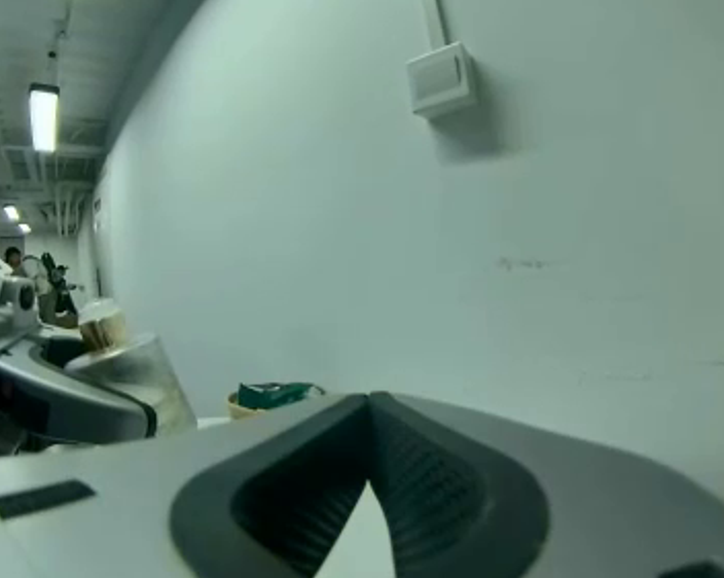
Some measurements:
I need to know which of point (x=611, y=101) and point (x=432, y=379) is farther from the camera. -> point (x=432, y=379)
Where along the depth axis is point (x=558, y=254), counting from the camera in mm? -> 344
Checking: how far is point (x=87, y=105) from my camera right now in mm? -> 1979
